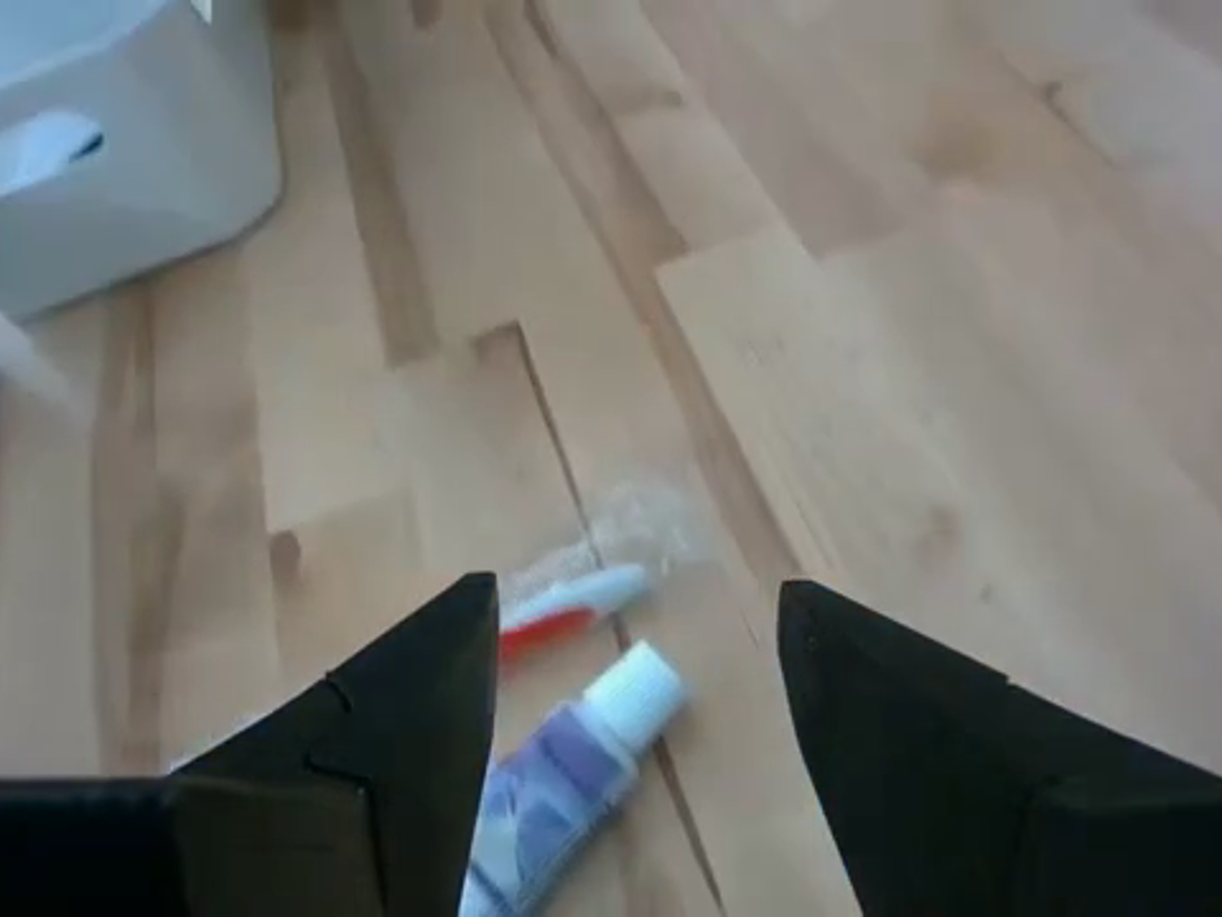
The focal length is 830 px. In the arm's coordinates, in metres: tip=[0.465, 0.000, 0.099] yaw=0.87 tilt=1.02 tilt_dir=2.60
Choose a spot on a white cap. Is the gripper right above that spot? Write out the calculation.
White cap: at (635, 694)
Going straight down, the gripper lands at: (712, 785)
Error right in the image ≈ -0.012 m
Error up in the image ≈ 0.014 m
Image right, in the arm's axes = (cos(yaw), sin(yaw)) = (cos(0.87), sin(0.87)) = (0.645, 0.764)
Image up, in the arm's axes = (-sin(yaw), cos(yaw)) = (-0.764, 0.645)
Move = error right · image right + error up · image up = -0.012 · (0.645, 0.764) + 0.014 · (-0.764, 0.645) = (-0.018, 0.000) m
Goal = tip + move = (0.465, 0.000) + (-0.018, 0.000) = (0.447, 0.000) m
Distance to move = √((-0.018)² + 0.000²) = 0.018 m
Lined up (within 0.02 m)? 0.018 < 0.02, so yes
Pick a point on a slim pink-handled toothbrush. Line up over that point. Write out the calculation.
Slim pink-handled toothbrush: at (563, 594)
Going straight down, the gripper lands at: (712, 785)
Error right in the image ≈ -0.028 m
Error up in the image ≈ 0.043 m
Image right, in the arm's axes = (cos(yaw), sin(yaw)) = (cos(0.87), sin(0.87)) = (0.645, 0.764)
Image up, in the arm's axes = (-sin(yaw), cos(yaw)) = (-0.764, 0.645)
Move = error right · image right + error up · image up = -0.028 · (0.645, 0.764) + 0.043 · (-0.764, 0.645) = (-0.051, 0.006) m
Goal = tip + move = (0.465, 0.000) + (-0.051, 0.006) = (0.414, 0.006) m
Distance to move = √((-0.051)² + 0.006²) = 0.051 m
Lined up before moving (within 0.02 m)? 0.051 ≥ 0.02, so no
